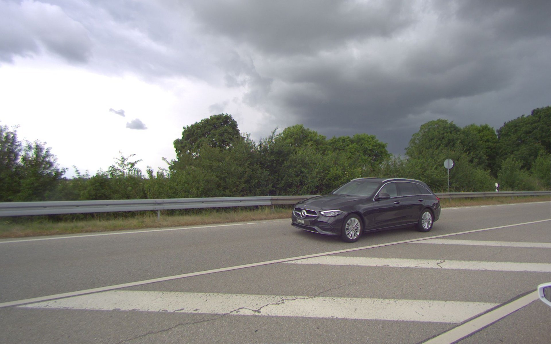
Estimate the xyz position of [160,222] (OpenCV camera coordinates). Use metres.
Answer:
(-3.35, 1.33, 8.06)

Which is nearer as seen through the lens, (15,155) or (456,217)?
(15,155)

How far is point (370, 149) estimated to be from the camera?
45137mm

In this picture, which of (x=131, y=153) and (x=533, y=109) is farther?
(x=533, y=109)

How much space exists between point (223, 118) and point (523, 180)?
103 ft

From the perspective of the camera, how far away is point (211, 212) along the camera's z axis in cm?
961

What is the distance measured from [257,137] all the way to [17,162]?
8593mm

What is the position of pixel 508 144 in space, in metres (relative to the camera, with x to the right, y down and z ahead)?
(35.42, -4.32, 43.32)

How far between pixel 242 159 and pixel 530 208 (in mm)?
14332

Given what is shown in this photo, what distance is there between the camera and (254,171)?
12.2 m

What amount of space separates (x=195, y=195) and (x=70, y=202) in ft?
13.4

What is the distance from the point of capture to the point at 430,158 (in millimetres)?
18629

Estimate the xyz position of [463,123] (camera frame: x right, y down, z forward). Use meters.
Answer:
(34.33, -8.88, 52.07)

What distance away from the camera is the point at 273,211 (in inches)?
405

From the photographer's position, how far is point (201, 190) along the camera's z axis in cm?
1131

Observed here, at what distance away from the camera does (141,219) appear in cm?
835

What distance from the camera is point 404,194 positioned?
24.4 ft

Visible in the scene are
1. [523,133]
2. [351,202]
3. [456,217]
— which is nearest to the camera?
[351,202]

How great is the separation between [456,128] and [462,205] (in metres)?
34.8

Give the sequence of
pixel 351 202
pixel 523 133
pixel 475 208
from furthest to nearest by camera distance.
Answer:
pixel 523 133
pixel 475 208
pixel 351 202

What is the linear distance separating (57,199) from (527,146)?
50758 millimetres

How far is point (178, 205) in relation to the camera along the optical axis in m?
8.71
